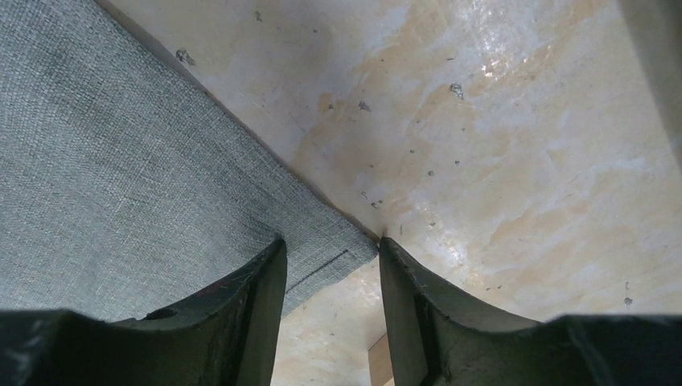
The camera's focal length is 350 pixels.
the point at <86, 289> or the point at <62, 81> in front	The point at <62, 81>.
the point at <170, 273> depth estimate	15.8 cm.
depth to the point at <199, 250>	15.0 cm.
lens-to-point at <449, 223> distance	14.6 cm.
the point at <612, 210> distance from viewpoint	14.4 cm.
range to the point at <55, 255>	15.0 cm.
